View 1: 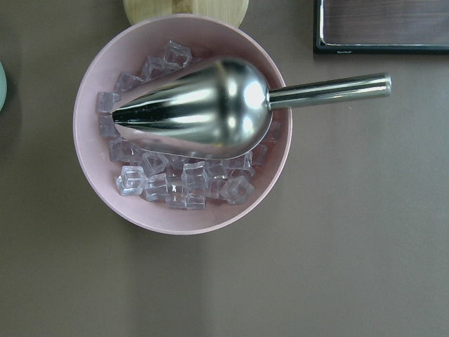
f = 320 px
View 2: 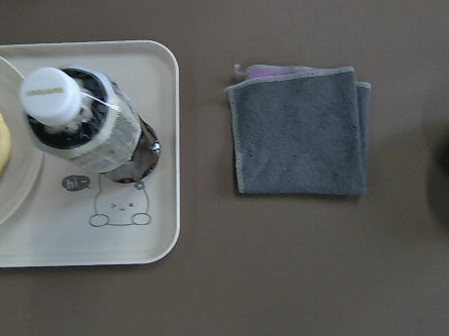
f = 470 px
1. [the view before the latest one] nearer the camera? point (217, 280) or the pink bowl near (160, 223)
The pink bowl near (160, 223)
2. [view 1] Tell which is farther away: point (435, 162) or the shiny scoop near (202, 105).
Point (435, 162)
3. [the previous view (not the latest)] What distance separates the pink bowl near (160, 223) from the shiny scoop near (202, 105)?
118 mm
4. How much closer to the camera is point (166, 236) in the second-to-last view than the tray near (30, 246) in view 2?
60 mm
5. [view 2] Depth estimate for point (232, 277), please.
448 mm
